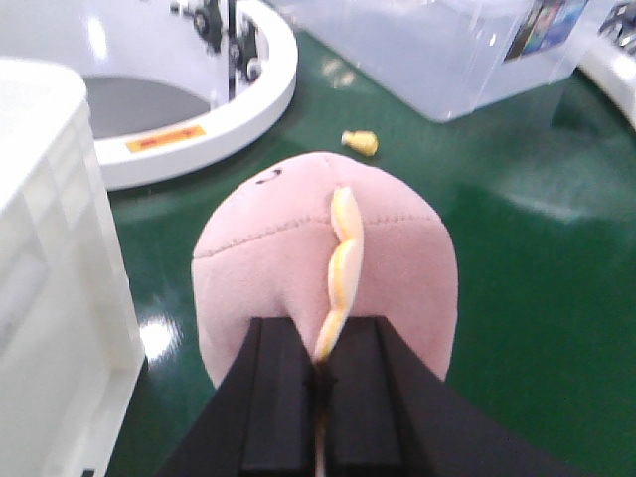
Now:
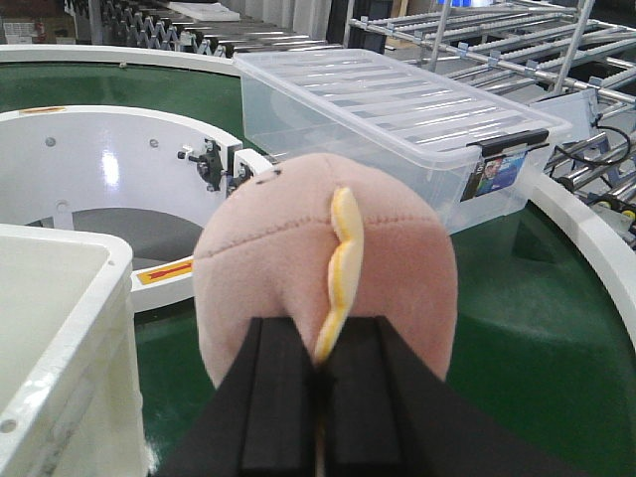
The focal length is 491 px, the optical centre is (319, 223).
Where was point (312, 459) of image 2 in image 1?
on the gripper
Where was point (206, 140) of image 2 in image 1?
out of view
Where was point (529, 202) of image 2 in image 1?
[577, 68]
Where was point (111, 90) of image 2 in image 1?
out of view
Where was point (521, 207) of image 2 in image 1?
[568, 73]
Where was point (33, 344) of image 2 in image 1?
out of view
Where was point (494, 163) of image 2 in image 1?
[549, 12]
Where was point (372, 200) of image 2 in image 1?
moved
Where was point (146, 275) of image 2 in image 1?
[136, 144]
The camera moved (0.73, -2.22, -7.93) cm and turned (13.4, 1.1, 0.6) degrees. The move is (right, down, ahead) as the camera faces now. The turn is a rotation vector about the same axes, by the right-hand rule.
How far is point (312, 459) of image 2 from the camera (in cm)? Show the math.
In image 1: it moves with the camera, so can't triangulate
Depth by eye ≈ 7.4 cm
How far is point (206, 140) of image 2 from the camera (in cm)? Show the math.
In image 1: out of view, so can't triangulate
Depth by eye ≈ 99.6 cm
